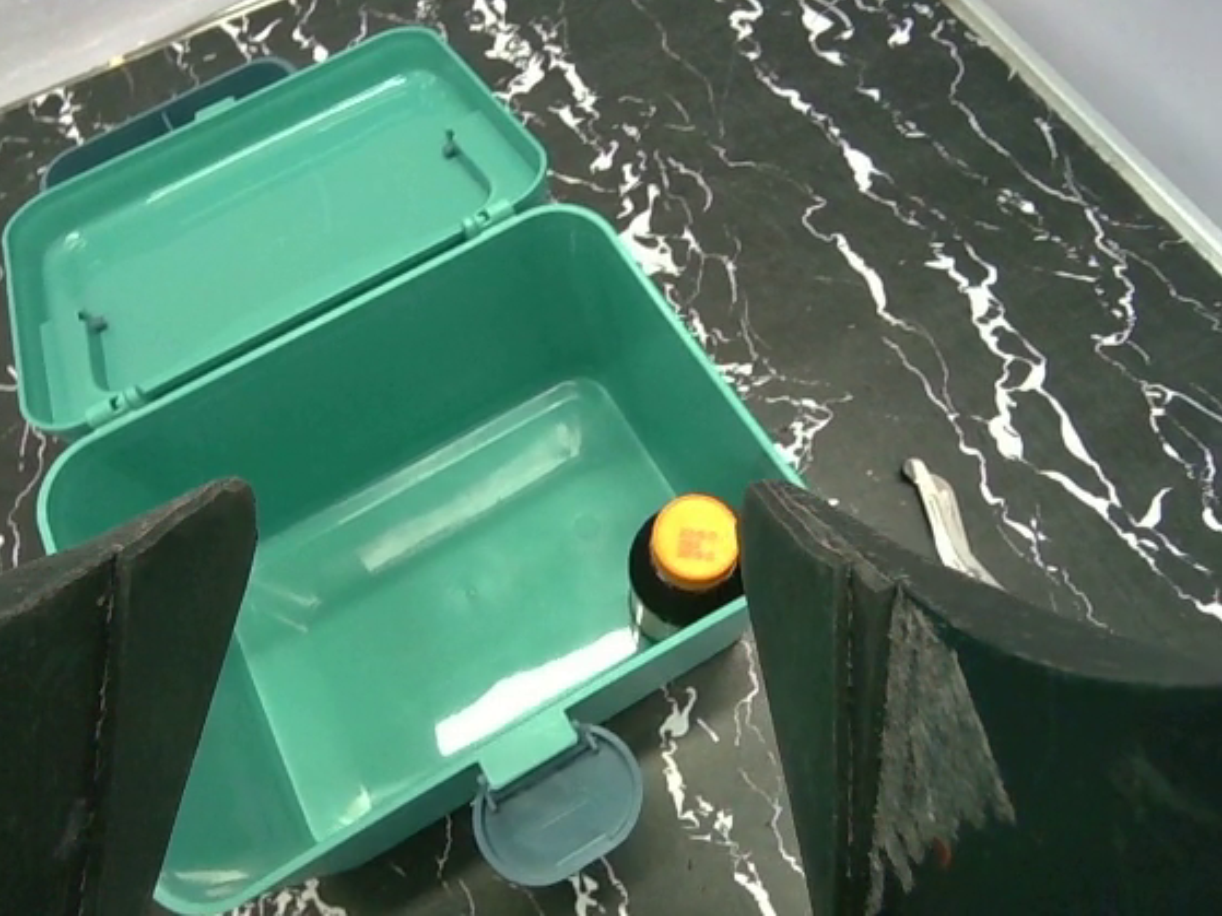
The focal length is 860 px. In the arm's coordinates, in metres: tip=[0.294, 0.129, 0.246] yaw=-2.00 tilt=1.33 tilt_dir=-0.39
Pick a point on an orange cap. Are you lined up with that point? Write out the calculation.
Orange cap: pixel (698, 527)
Where the gripper would land if lowered vertically: (593, 679)
Error right in the image ≈ 0.043 m
Error up in the image ≈ 0.034 m
Image right, in the arm's axes = (cos(yaw), sin(yaw)) = (cos(-2.00), sin(-2.00)) = (-0.416, -0.909)
Image up, in the arm's axes = (-sin(yaw), cos(yaw)) = (0.909, -0.416)
Move = error right * image right + error up * image up = 0.043 * (-0.416, -0.909) + 0.034 * (0.909, -0.416) = (0.013, -0.053) m
Goal = tip + move = (0.294, 0.129) + (0.013, -0.053) = (0.307, 0.076) m
Length of the move = sqrt(0.013^2 + (-0.053)^2) = 0.055 m
Lined up (within 0.02 m)? 0.055 >= 0.02, so no
